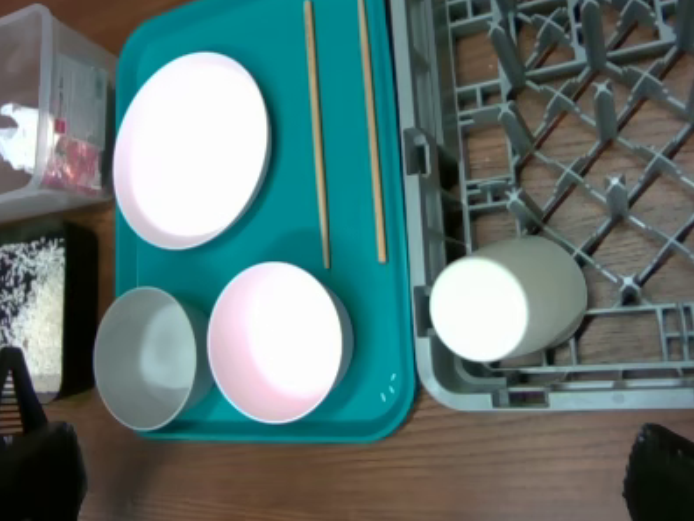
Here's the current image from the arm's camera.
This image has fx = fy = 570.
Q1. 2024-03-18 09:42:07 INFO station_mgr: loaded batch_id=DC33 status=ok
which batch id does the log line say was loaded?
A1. the batch id that was loaded is DC33.

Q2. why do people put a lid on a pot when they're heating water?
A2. a lid keeps the heat and steam in, so the water boils faster.

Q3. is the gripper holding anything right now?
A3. no, nothing

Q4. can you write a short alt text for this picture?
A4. a wooden table seen from above, with dishes and chopsticks on a teal tray beside a grey plastic rack with a cup lying in it.

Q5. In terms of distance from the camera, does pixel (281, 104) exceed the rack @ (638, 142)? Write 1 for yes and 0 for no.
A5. 1

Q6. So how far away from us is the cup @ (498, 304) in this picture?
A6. Maybe 12 inches.

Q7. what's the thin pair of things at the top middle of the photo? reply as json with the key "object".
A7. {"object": "chopsticks"}

